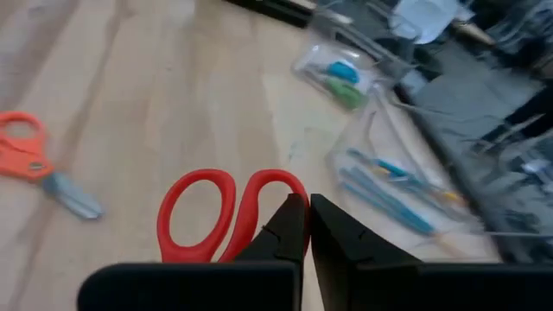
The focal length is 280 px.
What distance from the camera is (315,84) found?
1.506 ft

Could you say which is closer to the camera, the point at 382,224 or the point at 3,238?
the point at 3,238

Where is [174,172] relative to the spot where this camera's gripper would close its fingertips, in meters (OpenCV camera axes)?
(-0.103, -0.005, 0.142)

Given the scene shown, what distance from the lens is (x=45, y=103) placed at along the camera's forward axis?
241mm

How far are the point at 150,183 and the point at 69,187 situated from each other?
0.056 meters

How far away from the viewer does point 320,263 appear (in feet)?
0.278

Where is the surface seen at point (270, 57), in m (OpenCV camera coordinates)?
(-0.012, -0.163, 0.459)

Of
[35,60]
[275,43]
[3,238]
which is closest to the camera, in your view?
[3,238]

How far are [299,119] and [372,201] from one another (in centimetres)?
14.3

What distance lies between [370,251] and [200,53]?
0.382 metres

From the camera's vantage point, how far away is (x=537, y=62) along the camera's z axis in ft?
14.884

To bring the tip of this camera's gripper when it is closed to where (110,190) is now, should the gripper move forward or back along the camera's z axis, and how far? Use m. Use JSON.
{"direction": "forward", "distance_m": 0.107}

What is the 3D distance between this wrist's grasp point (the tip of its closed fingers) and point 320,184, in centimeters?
21.3

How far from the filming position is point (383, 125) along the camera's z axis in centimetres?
46.9

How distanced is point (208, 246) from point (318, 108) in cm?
34.5

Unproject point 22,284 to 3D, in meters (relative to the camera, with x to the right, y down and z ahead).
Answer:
(-0.148, 0.074, 0.162)

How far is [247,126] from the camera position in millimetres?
330

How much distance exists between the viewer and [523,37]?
4.398 metres

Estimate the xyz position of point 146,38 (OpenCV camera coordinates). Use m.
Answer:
(-0.169, -0.152, 0.356)

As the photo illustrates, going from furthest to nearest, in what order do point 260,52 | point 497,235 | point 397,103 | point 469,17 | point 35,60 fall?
point 469,17, point 397,103, point 260,52, point 497,235, point 35,60

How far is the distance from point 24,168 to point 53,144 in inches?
1.16

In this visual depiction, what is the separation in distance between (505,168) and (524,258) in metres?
2.552

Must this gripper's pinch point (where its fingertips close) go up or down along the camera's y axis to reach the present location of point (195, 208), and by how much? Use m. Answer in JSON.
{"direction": "down", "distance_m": 0.025}

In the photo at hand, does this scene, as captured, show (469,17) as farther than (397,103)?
Yes

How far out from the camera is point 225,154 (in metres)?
0.288

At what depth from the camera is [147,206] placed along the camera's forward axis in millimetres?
220

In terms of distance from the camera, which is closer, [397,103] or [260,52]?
[260,52]
